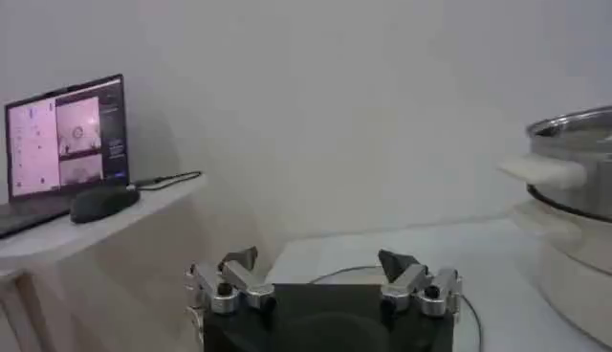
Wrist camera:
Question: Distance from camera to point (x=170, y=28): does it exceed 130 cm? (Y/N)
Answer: N

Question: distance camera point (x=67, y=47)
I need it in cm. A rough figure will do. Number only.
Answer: 82

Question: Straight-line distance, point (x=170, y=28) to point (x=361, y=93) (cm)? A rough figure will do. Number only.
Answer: 48

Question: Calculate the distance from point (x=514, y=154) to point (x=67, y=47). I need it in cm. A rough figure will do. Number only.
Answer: 111

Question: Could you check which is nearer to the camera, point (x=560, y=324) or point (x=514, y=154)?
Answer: point (x=560, y=324)

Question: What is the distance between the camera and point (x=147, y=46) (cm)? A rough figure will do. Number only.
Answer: 77

